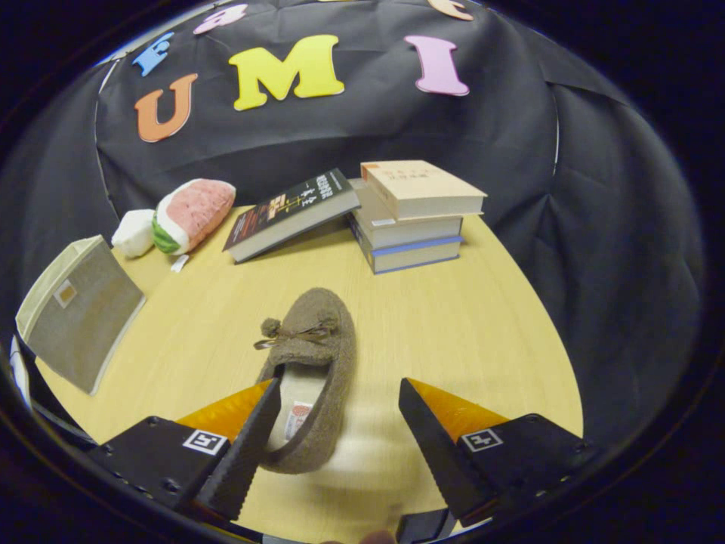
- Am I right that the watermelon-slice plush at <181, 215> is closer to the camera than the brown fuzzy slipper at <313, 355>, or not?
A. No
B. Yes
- A.
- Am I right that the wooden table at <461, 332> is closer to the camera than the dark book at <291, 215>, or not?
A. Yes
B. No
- A.
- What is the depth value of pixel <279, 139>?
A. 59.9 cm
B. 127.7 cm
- A.
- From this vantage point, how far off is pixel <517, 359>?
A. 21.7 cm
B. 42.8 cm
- A.
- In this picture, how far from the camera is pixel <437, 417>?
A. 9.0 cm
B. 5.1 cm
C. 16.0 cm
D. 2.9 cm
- A.
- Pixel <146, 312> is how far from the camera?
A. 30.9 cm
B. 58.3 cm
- A.
